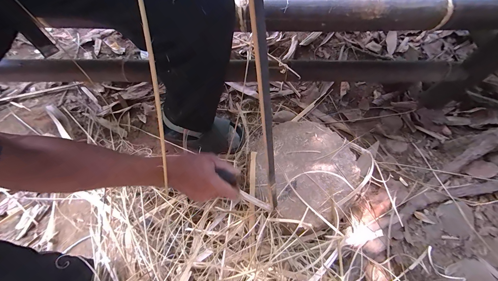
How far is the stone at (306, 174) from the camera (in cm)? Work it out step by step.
Edges: (256, 174), (360, 174)
True size ≈ 23.9 cm
Size in pixels = 360 - 256 = 104 px
Focal length ≈ 210 px
Distance from the camera = focal length · true size / size in pixels = 210 · 23.9 / 104 = 48.3 cm
